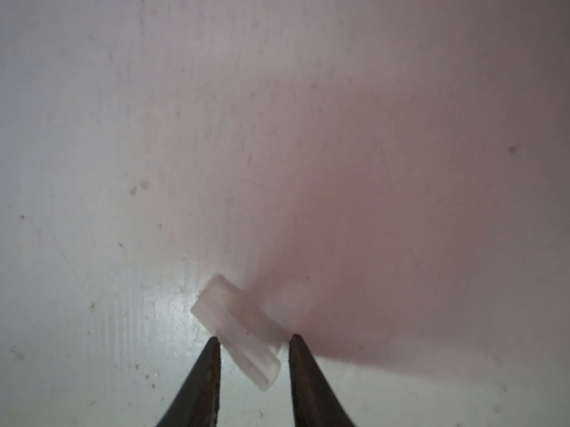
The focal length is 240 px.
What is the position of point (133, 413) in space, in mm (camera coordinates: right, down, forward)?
(-74, 91, 108)

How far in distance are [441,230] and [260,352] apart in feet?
0.27

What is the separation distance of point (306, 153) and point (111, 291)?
97 millimetres

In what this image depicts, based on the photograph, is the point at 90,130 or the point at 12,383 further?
the point at 12,383

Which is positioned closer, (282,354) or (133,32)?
(133,32)

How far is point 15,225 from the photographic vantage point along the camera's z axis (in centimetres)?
8.9

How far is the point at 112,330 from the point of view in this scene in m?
0.10

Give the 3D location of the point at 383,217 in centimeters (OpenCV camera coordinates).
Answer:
(3.5, 0.1, 9.1)

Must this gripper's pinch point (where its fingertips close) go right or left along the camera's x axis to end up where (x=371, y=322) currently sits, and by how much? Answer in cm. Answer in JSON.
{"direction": "right", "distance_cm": 4.4}

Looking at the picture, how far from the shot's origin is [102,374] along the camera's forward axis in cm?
10.3

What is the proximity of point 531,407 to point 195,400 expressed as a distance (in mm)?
129

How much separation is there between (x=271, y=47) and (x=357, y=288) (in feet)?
0.28

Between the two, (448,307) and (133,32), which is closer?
(133,32)

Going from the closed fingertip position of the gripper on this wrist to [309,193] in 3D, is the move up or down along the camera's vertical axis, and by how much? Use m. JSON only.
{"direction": "up", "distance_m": 0.057}

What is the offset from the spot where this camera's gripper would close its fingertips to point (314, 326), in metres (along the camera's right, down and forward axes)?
(0.022, -0.008, 0.005)

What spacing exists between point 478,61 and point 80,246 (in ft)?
0.52

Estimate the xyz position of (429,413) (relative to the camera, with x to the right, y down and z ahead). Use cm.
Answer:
(5.9, 7.7, 10.7)

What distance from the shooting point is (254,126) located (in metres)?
0.08

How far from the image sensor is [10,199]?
87 mm

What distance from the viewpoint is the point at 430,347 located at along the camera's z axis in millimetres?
101

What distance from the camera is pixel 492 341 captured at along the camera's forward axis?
10.0 centimetres

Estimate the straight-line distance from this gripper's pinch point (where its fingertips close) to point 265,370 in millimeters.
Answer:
16

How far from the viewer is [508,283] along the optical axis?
9.6cm

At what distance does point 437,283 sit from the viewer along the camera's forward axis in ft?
0.32

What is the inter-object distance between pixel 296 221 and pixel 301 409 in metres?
0.06
